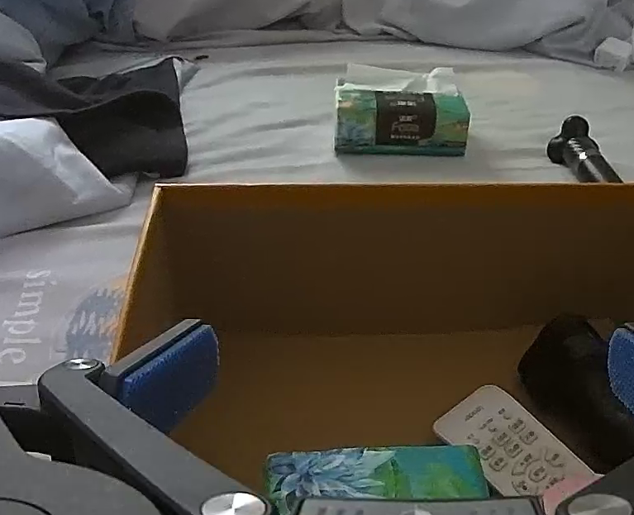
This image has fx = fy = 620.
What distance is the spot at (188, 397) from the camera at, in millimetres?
131 millimetres, roughly.
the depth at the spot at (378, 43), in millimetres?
885 millimetres, roughly.
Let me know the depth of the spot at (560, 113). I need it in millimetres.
It's 675 millimetres away.
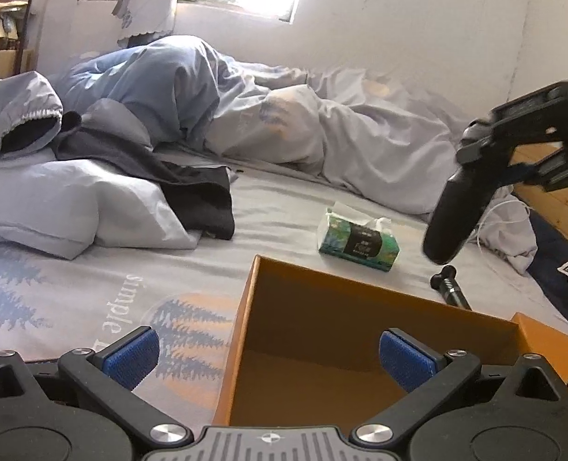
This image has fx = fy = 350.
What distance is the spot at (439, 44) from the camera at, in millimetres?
1246 millimetres, roughly.
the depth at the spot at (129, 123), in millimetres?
650 millimetres, roughly.
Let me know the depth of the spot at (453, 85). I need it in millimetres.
It's 1328 millimetres away.
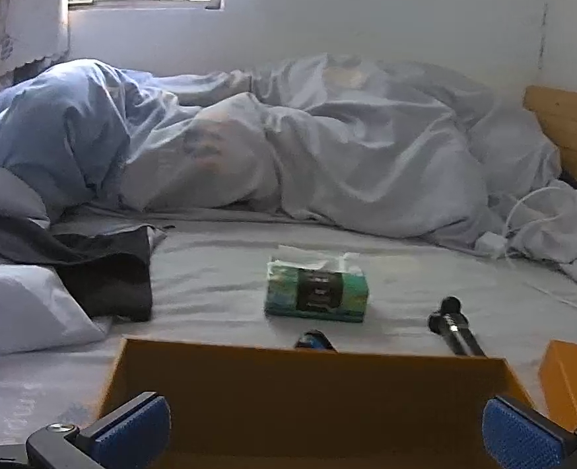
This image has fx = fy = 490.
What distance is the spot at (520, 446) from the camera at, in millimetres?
106 millimetres, roughly.
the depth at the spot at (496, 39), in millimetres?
1461 millimetres, roughly.
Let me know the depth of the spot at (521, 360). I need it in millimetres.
It's 547 millimetres away.
